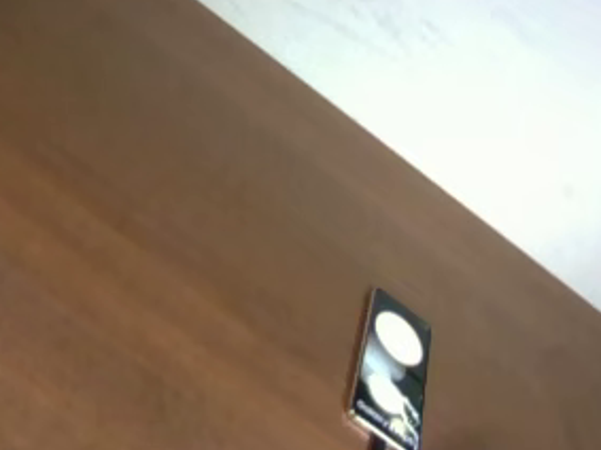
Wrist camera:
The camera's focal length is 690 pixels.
(1) Depth reading at the spot at pixel [568, 170] (mm)?
Solution: around 910 millimetres
(2) Quick one: the spot at pixel [183, 204] or the spot at pixel [512, 158], which is farther out from the camera?
Solution: the spot at pixel [512, 158]
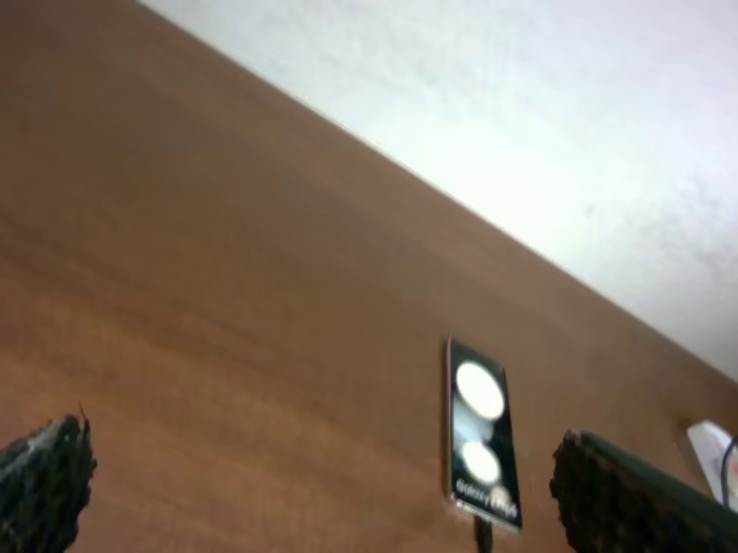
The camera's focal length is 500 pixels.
(3) Depth reading at the spot at pixel [300, 217] (mm)?
Solution: around 490 millimetres
(4) Quick one: the spot at pixel [77, 277] or the spot at pixel [345, 63], which is farther out from the camera?
Solution: the spot at pixel [345, 63]
